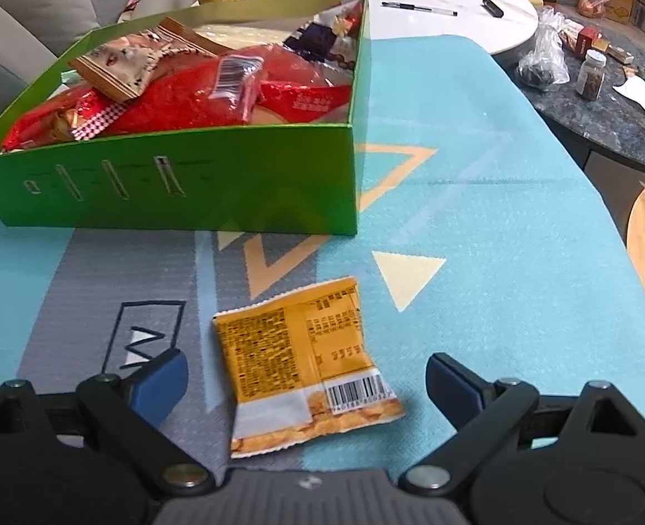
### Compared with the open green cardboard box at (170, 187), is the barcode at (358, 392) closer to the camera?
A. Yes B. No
A

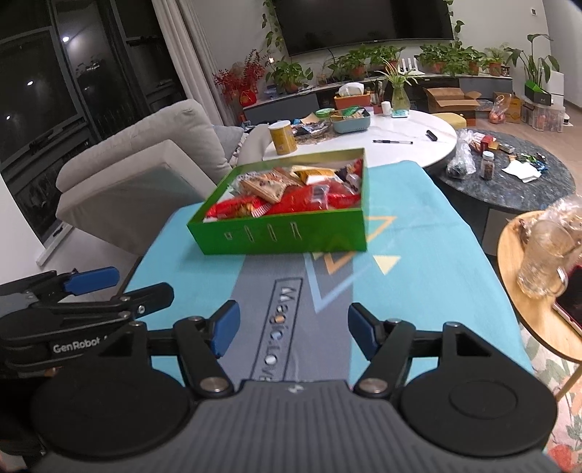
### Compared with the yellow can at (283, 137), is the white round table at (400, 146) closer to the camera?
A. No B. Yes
B

